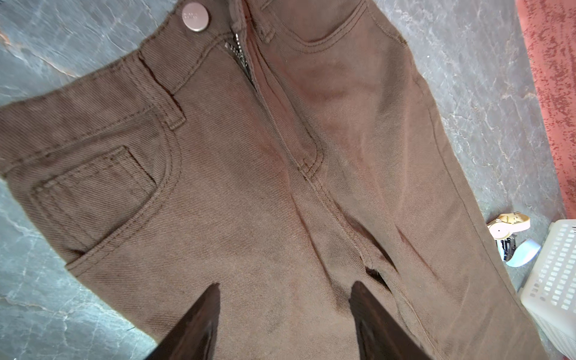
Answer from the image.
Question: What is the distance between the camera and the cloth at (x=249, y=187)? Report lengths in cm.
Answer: 18.2 cm

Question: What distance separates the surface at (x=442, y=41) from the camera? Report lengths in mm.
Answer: 275 mm

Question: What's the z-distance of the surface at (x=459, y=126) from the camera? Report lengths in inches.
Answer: 12.0 in

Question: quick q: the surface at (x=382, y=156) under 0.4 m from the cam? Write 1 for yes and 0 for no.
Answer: 1

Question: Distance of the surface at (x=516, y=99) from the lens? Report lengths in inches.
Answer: 13.9 in

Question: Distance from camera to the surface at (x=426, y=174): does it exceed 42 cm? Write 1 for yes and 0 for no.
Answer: 0

